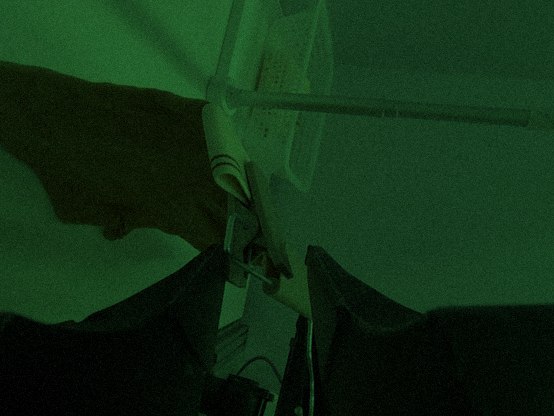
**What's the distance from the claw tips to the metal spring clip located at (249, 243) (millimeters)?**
9

